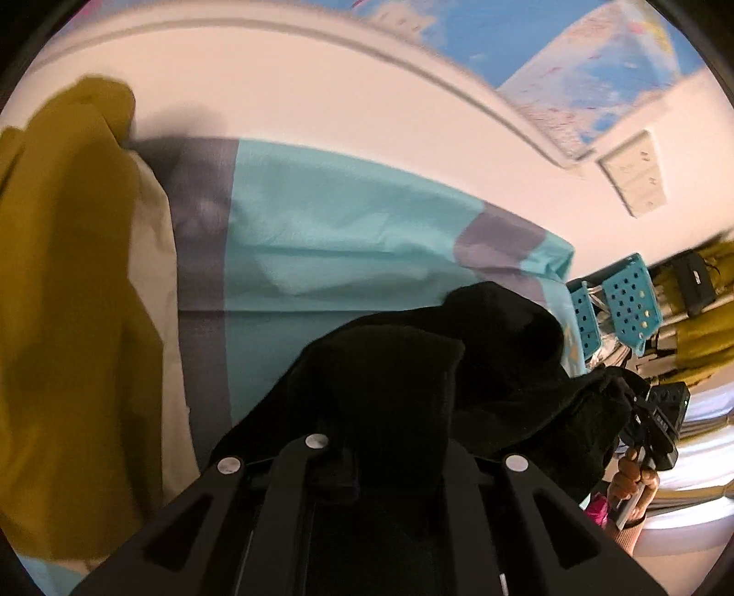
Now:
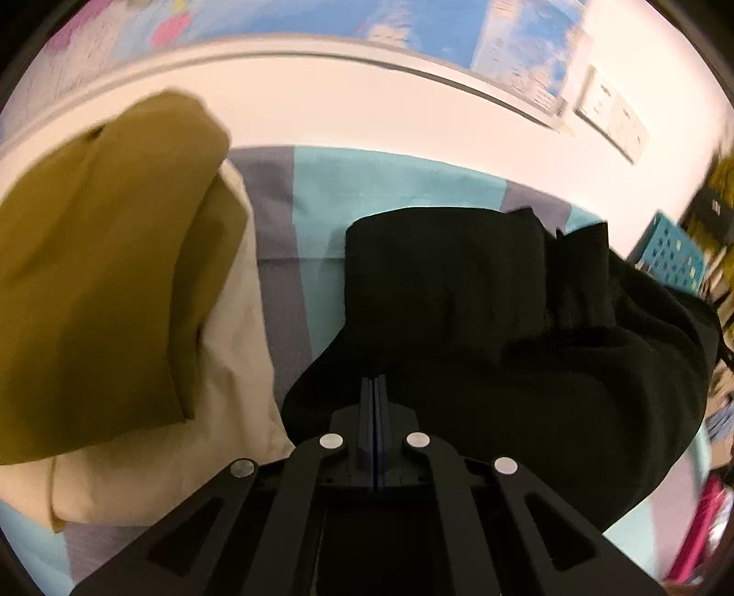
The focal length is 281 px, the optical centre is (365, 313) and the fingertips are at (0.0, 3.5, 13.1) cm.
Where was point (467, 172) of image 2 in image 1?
[442, 190]
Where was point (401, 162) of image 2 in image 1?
[363, 172]
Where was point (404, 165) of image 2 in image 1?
[366, 175]
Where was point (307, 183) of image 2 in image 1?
[248, 185]
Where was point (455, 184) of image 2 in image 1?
[422, 202]
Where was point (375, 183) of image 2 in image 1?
[328, 192]
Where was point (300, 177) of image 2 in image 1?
[240, 179]
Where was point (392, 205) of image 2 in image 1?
[343, 217]
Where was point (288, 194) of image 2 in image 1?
[225, 197]
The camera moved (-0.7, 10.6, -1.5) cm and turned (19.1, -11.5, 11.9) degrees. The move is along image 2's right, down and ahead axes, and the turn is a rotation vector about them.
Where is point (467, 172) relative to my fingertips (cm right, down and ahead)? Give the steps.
In image 1: (442, 190)
Lens distortion: too large to triangulate
Depth ≈ 27.5 cm
Right of the camera ≈ 11.6 cm
Down from the camera ≈ -16.1 cm
Offset = (right, down, depth) - fingertips = (11.6, -16.1, 27.5) - (0.0, 3.5, 13.1) = (11.6, -19.6, 14.4) cm
If I closed now, would that point be between the fingertips? no
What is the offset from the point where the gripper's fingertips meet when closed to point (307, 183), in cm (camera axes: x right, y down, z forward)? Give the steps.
In image 1: (248, 185)
Lens distortion: large, but it mostly cancels out here
Without the rotation = (248, 185) rotated by (-19.1, 11.5, -11.9) degrees = (304, 308)
Parallax in y = 308 - 183 = 125 px
Pixels from centre = 308 - 313 = -5 px
Depth = (focal length * move down - pixels from centre * move ahead) / parallax = (281 * 10.6 - (-5) * (-1.5)) / 125 = (2978.6 - 7.5) / 125 = 2971.1 / 125 = 23.8 cm
Right of the camera ≈ -5.4 cm
Down from the camera ≈ -12.2 cm
Offset = (right, down, depth) - fingertips = (-5.4, -12.2, 23.8) - (0.0, 3.5, 13.1) = (-5.4, -15.7, 10.7) cm
If I closed now, would that point be between the fingertips? no
